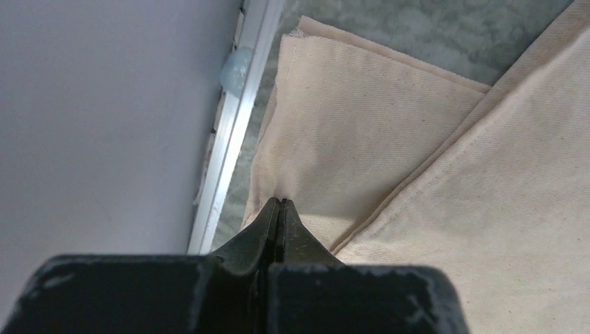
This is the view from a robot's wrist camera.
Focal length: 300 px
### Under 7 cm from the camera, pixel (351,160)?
no

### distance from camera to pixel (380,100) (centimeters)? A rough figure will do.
12 cm

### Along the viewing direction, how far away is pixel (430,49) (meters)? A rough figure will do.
0.11 m

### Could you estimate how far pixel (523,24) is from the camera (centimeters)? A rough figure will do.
10 cm

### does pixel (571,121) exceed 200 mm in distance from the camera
no

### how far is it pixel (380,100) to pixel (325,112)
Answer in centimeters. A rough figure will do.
2 cm

